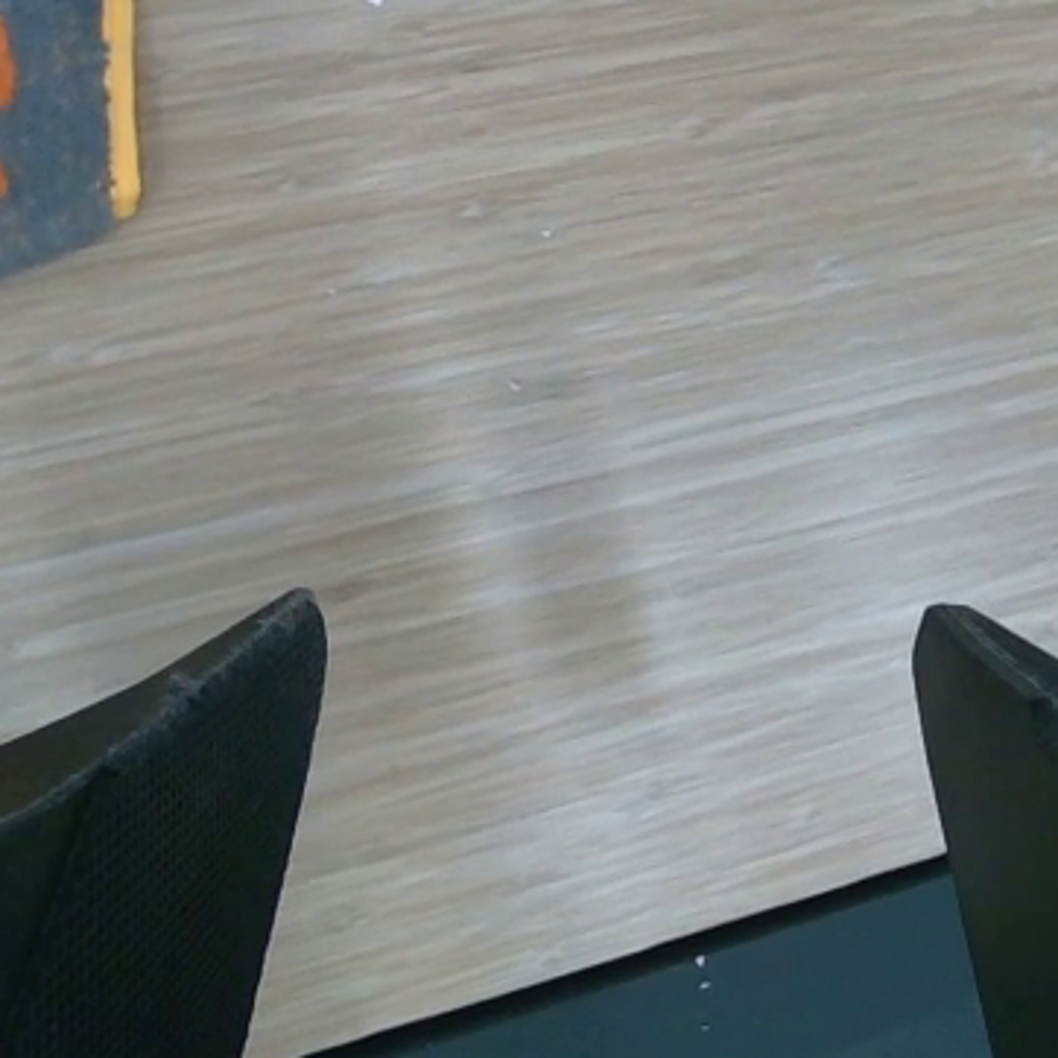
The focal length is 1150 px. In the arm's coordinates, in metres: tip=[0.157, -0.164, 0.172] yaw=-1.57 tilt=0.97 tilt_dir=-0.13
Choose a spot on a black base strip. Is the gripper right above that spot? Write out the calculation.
Black base strip: pixel (889, 1012)
Spot straight below the gripper: (523, 608)
Error right in the picture ≈ 0.103 m
Error up in the picture ≈ -0.113 m
Picture right, in the arm's axes = (cos(yaw), sin(yaw)) = (cos(-1.57), sin(-1.57)) = (0.001, -1.000)
Picture up, in the arm's axes = (-sin(yaw), cos(yaw)) = (1.000, 0.001)
Move = error right × picture right + error up × picture up = 0.103 × (0.001, -1.000) + (-0.113) × (1.000, 0.001) = (-0.113, -0.103) m
New position = tip + move = (0.157, -0.164) + (-0.113, -0.103) = (0.044, -0.267) m
Length of the move = √((-0.113)² + (-0.103)²) = 0.153 m
Lined up (within 0.02 m)? 0.153 ≥ 0.02, so no
